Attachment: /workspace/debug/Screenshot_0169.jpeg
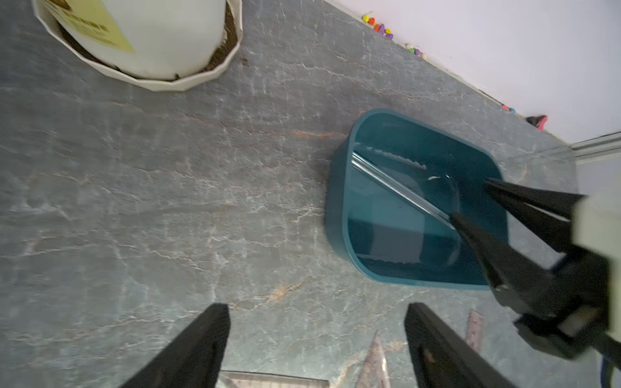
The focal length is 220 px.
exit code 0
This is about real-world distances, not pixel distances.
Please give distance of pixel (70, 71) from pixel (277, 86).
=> Approximately 0.18 meters
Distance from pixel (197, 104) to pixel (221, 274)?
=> Approximately 0.16 meters
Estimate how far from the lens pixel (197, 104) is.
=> Approximately 0.22 meters
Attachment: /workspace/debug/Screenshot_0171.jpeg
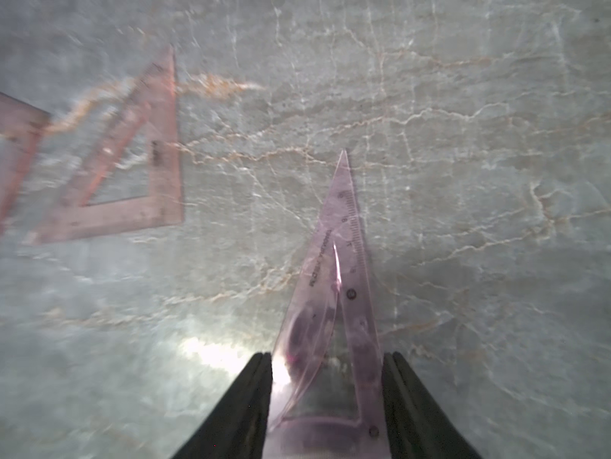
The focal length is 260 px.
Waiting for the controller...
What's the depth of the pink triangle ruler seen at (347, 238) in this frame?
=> Approximately 0.11 meters
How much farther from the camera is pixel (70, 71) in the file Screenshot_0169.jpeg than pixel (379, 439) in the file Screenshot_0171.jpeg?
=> 0.08 meters
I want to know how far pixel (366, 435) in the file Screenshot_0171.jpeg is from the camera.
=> Approximately 0.11 meters
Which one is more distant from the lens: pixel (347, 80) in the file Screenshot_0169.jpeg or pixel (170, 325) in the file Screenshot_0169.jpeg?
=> Pixel (347, 80) in the file Screenshot_0169.jpeg
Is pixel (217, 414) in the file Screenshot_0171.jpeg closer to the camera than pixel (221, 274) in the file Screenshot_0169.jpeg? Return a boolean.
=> True
